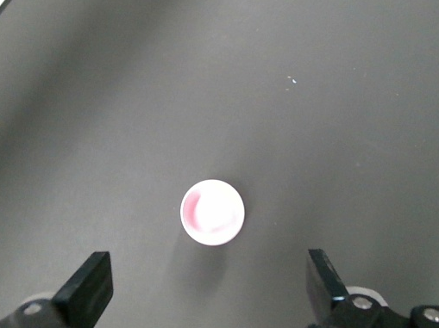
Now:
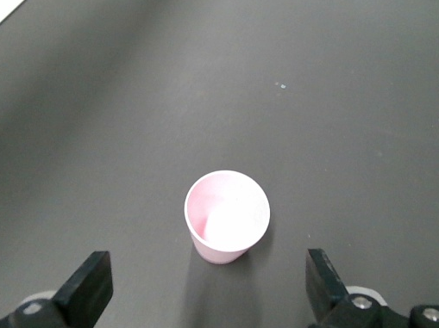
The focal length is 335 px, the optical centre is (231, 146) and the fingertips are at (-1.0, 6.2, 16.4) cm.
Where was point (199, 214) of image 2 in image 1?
[192, 216]
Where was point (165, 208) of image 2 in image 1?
[163, 199]
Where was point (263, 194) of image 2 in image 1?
[242, 201]
